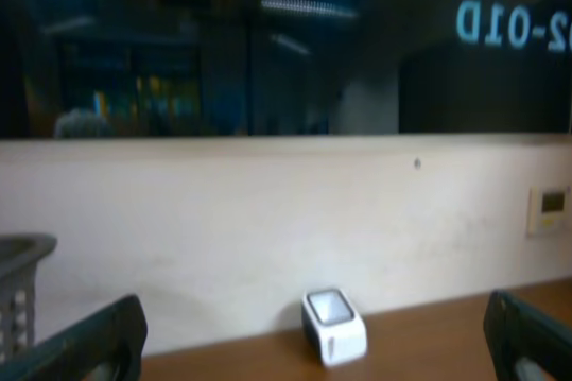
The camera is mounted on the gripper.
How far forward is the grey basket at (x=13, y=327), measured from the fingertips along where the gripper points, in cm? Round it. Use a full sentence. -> Projected onto the approach axis, the distance from the fingertips to the grey basket at (x=13, y=327) comes to 15cm.
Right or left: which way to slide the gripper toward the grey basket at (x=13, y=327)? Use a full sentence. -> Relative to the gripper, the grey basket at (x=13, y=327) is on the left.
